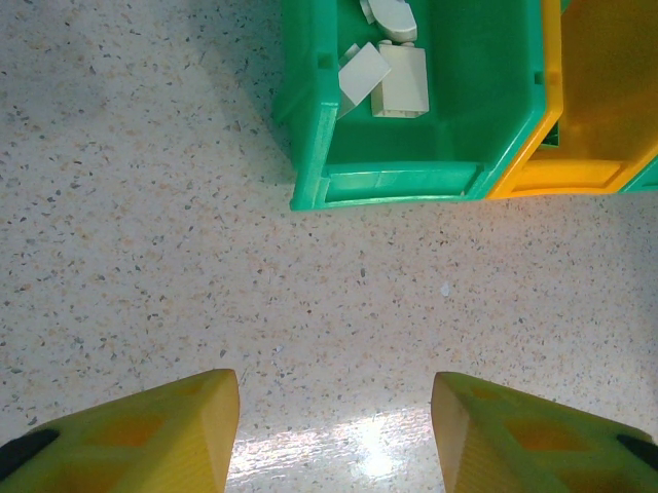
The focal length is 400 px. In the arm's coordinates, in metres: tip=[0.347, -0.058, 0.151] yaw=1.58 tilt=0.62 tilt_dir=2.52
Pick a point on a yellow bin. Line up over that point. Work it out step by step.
Yellow bin: at (609, 120)
Where the gripper would land: (238, 311)
Offset right in the picture ≈ 0.252 m
Offset up in the picture ≈ 0.127 m
Picture right, in the arm's axes = (cos(yaw), sin(yaw)) = (cos(1.58), sin(1.58)) = (-0.009, 1.000)
Picture up, in the arm's axes = (-sin(yaw), cos(yaw)) = (-1.000, -0.009)
Move = offset right × picture right + offset up × picture up = 0.252 × (-0.009, 1.000) + 0.127 × (-1.000, -0.009) = (-0.129, 0.251) m
Target = tip + move = (0.347, -0.058) + (-0.129, 0.251) = (0.218, 0.193) m
Length of the move = √((-0.129)² + 0.251²) = 0.282 m
Lined up before the move (within 0.02 m)? 0.282 ≥ 0.02, so no
